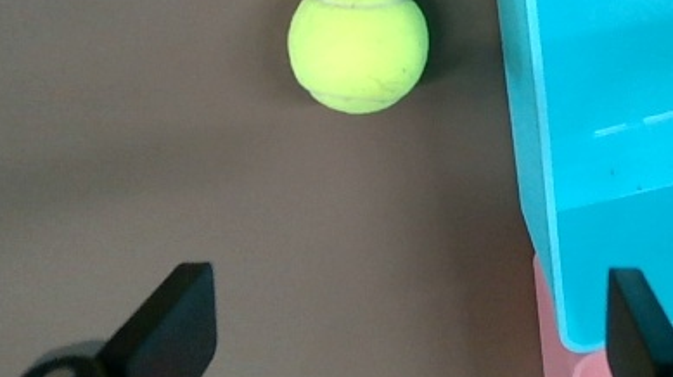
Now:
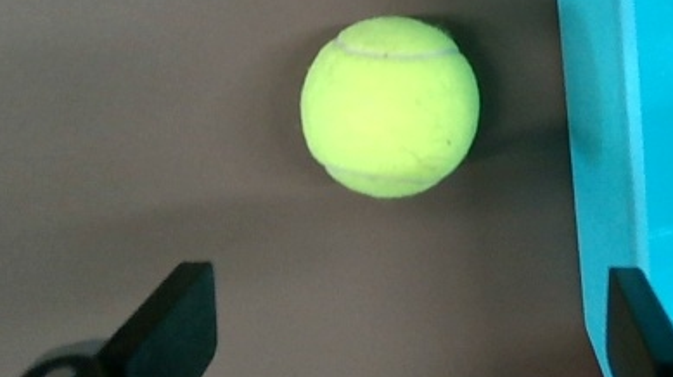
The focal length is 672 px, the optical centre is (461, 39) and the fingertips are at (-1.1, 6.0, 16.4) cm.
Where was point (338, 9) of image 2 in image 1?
out of view
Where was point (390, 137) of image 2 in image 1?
[358, 68]
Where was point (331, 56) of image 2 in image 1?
[310, 6]
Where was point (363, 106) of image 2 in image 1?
[337, 45]
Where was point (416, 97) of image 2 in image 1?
[377, 37]
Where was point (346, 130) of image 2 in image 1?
[325, 63]
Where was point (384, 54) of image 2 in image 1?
[352, 4]
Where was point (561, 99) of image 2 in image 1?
[495, 28]
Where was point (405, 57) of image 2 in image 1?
[368, 7]
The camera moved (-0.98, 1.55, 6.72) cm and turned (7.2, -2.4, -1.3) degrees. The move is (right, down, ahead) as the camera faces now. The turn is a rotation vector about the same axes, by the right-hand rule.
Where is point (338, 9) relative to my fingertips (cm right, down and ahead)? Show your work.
Same point in image 1: out of view, so can't triangulate
Depth by eye ≈ 27.2 cm
Right of the camera = (x − centre x) × depth ÷ focal length = (338 − 461) × 27.2 ÷ 672 = -5.0 cm
Down from the camera = (y − centre y) × depth ÷ focal length = (9 − 39) × 27.2 ÷ 672 = -1.2 cm
Offset = (right, down, depth) − fingertips = (-5.0, -1.2, 27.2) − (-1.1, 6.0, 16.4) = (-3.9, -7.2, 10.8) cm
Would closing now pinch that exact spot? no
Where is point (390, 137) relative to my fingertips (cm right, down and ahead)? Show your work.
Same point in image 1: (358, 68)
Lens distortion: small, but the point shifts too little to triangulate reliably
Depth by eye ≈ 22.7 cm
Right of the camera = (x − centre x) × depth ÷ focal length = (390 − 461) × 22.7 ÷ 672 = -2.4 cm
Down from the camera = (y − centre y) × depth ÷ focal length = (137 − 39) × 22.7 ÷ 672 = 3.3 cm
Offset = (right, down, depth) − fingertips = (-2.4, 3.3, 22.7) − (-1.1, 6.0, 16.4) = (-1.3, -2.7, 6.3) cm
Would closing now pinch that exact spot? no
